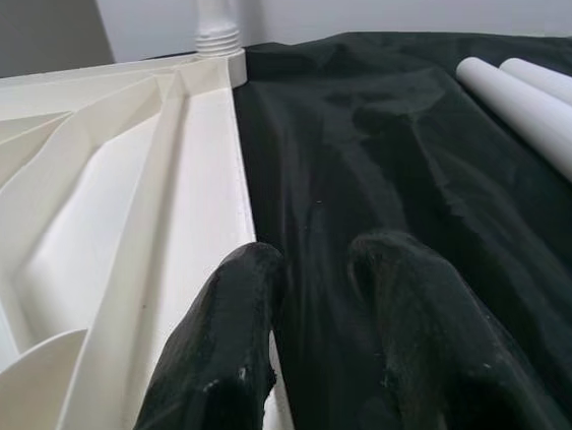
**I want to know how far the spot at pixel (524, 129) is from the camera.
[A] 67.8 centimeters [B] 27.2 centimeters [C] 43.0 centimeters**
B

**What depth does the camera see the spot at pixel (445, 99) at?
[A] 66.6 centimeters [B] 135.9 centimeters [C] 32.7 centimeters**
C

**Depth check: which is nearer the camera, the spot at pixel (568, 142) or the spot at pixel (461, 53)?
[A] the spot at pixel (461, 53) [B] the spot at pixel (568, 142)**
B

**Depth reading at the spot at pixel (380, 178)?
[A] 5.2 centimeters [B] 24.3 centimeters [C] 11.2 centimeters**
B

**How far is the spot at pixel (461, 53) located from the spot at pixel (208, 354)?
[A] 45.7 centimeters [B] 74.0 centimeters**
A

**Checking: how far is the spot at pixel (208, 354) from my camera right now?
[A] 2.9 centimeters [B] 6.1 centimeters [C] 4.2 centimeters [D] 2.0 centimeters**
B

